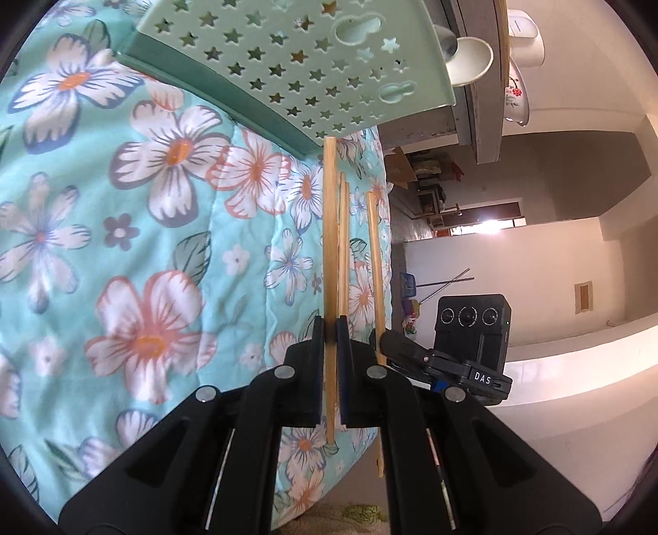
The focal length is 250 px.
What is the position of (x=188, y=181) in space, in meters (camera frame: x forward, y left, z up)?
(0.115, 0.076, 0.043)

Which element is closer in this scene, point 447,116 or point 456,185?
point 447,116

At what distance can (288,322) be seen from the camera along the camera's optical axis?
0.176 m

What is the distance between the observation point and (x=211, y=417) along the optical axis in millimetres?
56

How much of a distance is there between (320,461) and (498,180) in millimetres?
5190

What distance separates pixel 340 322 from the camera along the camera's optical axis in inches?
4.59

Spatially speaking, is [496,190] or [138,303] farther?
[496,190]

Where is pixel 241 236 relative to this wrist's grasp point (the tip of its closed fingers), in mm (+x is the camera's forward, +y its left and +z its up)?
(16, 54, 50)

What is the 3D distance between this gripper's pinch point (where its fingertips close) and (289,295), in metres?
0.059

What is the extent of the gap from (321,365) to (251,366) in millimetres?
77

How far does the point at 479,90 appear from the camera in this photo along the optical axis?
0.326m

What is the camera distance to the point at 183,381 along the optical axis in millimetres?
101

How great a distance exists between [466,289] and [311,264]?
8.256 feet

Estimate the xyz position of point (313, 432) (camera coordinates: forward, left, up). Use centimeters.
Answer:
(18.1, 1.5, -14.6)

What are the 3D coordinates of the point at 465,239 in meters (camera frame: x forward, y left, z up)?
(2.399, -1.424, 0.236)

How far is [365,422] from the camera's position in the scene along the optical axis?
67 millimetres

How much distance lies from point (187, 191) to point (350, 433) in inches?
10.50

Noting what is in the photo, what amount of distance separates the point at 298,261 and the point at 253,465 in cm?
15.8

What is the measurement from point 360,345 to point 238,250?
9.0 cm

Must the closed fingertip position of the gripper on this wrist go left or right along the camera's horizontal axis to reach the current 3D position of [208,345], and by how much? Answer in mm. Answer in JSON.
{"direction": "left", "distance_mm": 65}

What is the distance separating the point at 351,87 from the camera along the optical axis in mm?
137

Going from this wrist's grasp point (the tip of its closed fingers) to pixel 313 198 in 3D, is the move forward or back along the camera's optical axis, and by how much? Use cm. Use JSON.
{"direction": "forward", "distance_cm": 7.9}

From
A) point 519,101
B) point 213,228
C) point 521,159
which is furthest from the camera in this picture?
point 521,159

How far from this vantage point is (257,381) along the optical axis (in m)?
0.072

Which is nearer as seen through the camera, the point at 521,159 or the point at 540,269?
the point at 540,269

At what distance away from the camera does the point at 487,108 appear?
0.372 m

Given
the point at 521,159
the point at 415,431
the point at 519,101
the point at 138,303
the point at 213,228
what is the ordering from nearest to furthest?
the point at 415,431 → the point at 138,303 → the point at 213,228 → the point at 519,101 → the point at 521,159
